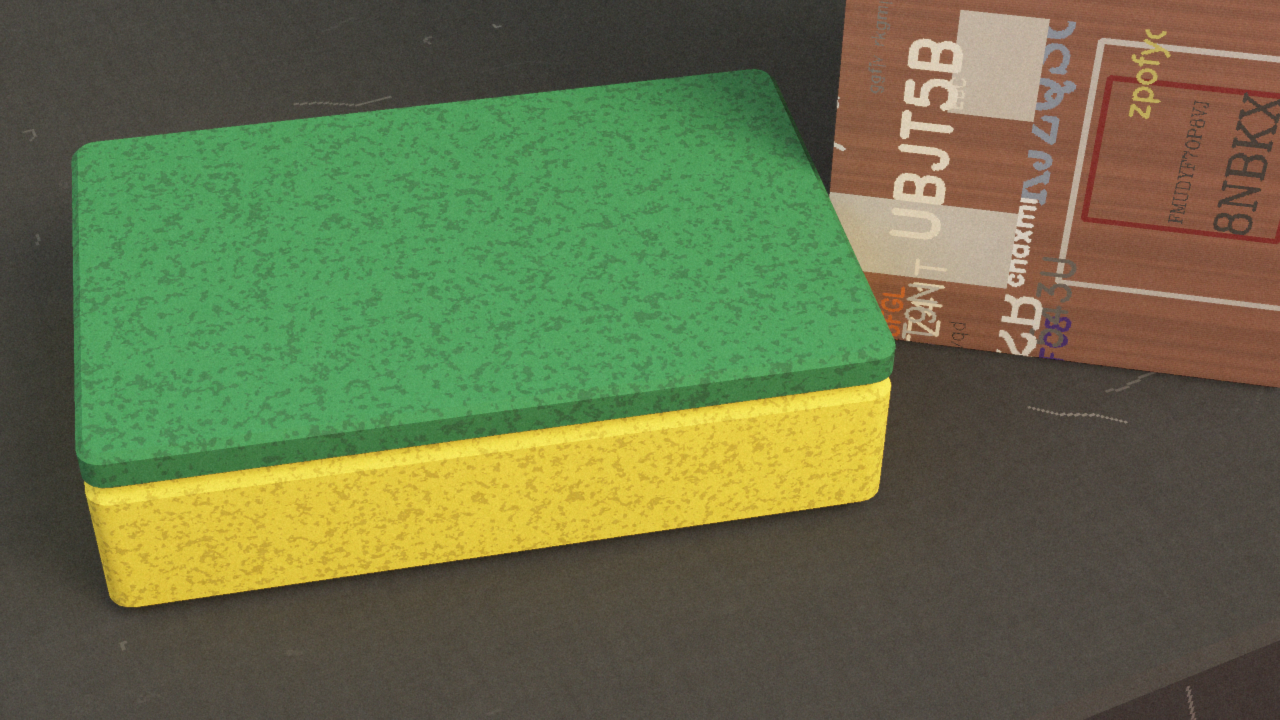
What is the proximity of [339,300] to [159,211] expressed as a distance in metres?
0.033

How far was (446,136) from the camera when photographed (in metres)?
0.306

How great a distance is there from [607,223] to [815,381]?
0.040 metres

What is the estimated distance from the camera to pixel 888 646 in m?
0.272

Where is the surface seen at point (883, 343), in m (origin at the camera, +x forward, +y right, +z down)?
(0.273, 0.032, -0.002)

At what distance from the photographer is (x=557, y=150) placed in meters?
0.304

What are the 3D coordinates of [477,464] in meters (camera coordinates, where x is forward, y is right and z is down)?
(0.269, -0.021, 0.013)

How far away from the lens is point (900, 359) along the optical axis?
31.4 centimetres

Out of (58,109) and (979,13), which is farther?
(58,109)

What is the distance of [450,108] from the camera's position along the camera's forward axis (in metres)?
0.312

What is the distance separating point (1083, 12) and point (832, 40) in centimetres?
10.8

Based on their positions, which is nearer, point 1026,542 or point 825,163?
point 1026,542

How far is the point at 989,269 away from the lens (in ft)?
0.999

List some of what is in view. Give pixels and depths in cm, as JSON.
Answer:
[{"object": "sponge", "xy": [463, 334], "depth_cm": 27.3}]

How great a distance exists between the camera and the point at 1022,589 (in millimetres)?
280

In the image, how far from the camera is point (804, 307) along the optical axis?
278mm

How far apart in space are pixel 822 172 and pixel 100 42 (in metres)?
0.132

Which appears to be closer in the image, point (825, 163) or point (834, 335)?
point (834, 335)
